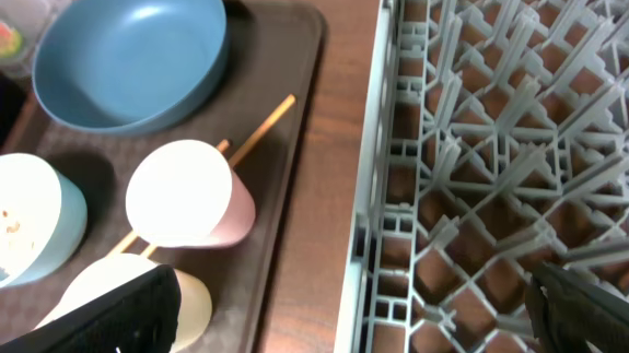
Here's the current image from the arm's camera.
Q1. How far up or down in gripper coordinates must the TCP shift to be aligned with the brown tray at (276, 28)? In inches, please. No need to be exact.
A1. Up 2 inches.

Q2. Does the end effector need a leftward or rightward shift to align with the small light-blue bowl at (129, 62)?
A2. Left.

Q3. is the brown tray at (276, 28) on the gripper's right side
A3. No.

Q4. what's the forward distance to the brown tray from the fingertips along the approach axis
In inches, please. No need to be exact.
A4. 14 inches.

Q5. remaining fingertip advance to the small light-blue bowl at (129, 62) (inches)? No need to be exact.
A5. 13 inches.

